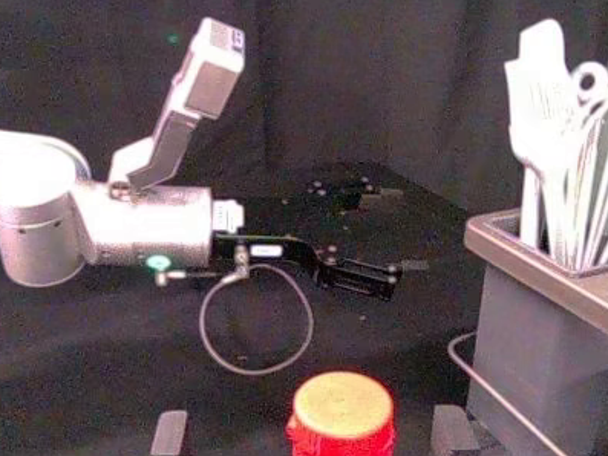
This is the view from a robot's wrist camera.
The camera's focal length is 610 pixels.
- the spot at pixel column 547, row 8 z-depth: 0.833 m
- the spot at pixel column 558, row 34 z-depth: 0.304 m
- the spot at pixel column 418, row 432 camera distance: 0.408 m
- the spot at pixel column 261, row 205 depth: 0.437 m
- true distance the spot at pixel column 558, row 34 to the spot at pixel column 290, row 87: 0.556 m
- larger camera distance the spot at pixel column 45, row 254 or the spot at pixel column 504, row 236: the spot at pixel column 45, row 254
